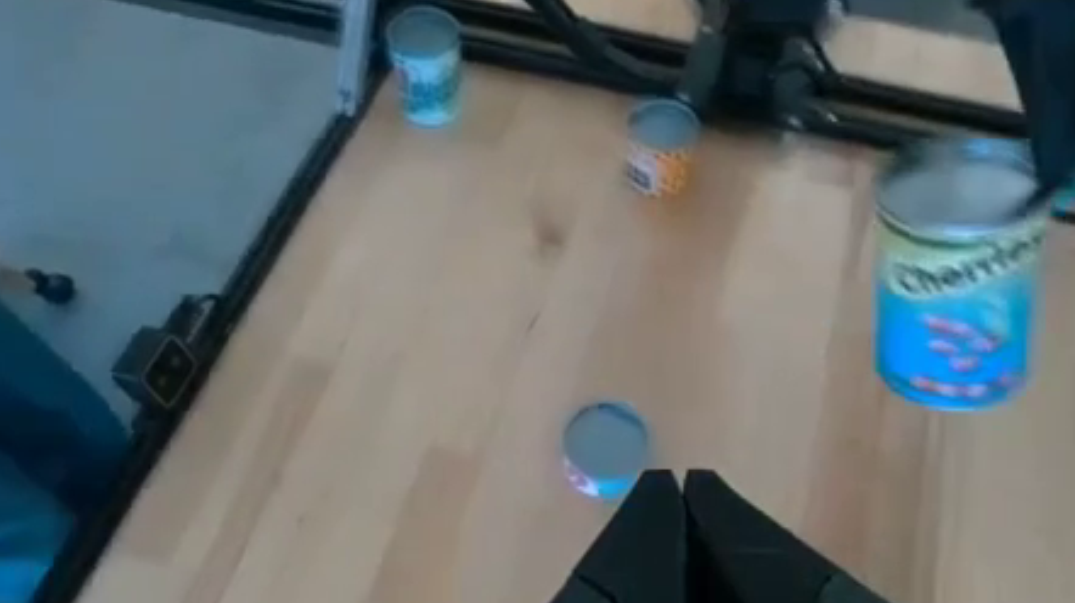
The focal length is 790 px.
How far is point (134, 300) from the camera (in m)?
1.642
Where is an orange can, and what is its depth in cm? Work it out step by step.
Pixel: (665, 125)
Edges: (660, 196), (665, 101)
Apparent size = √((665 - 660)² + (196 - 101)²) = 95 px
Real size ≈ 8.3 cm
Distance = focal length × real size / apparent size = 790 × 8.3 / 95 = 69.0 cm
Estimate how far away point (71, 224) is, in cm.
174.2
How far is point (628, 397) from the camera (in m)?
0.623
